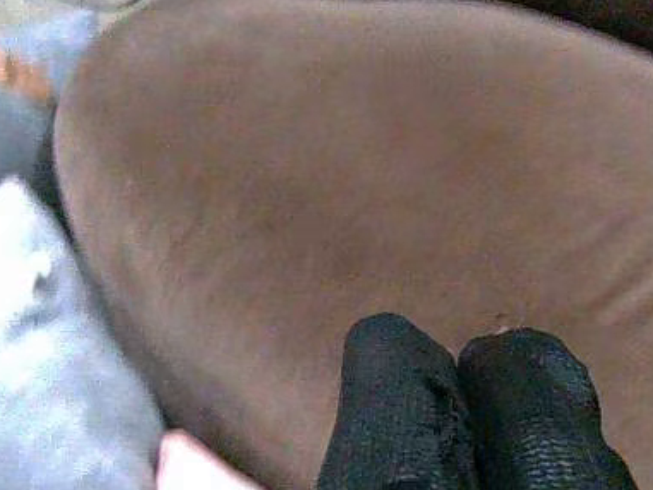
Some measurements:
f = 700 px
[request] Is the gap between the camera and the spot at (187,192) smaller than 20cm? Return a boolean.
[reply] False
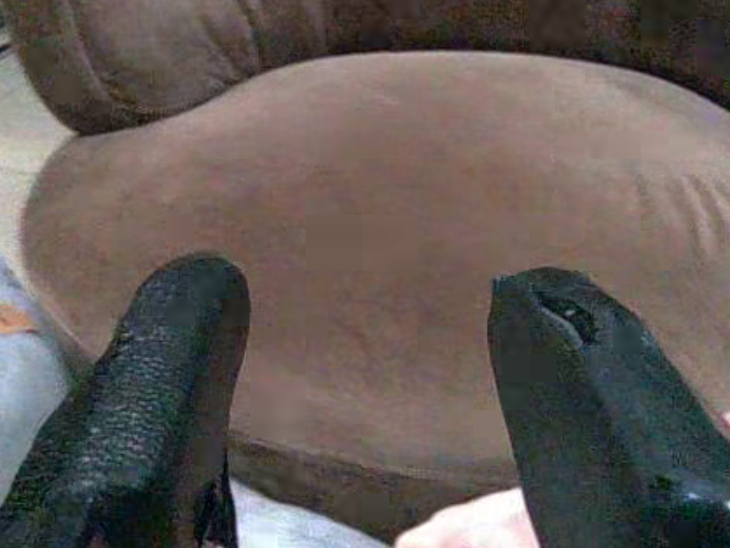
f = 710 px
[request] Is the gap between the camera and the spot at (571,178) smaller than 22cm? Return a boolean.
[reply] False
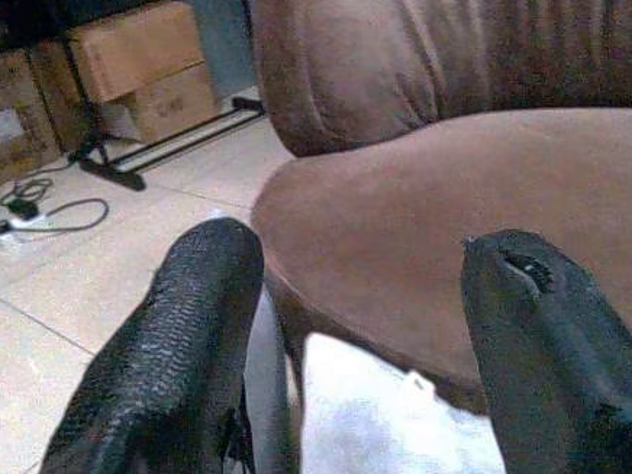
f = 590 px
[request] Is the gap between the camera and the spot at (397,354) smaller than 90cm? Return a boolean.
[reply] True
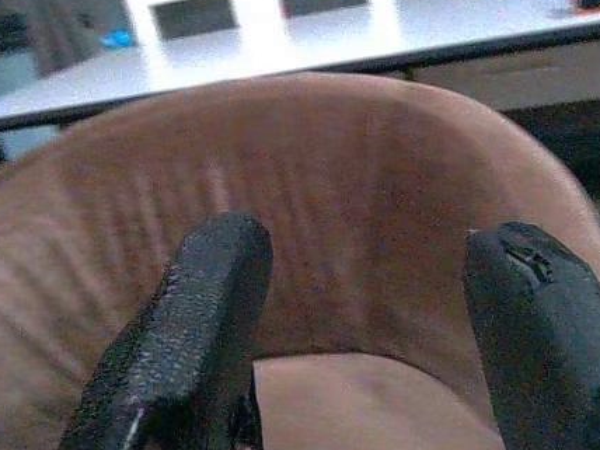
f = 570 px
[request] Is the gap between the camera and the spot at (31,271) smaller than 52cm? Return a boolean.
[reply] False
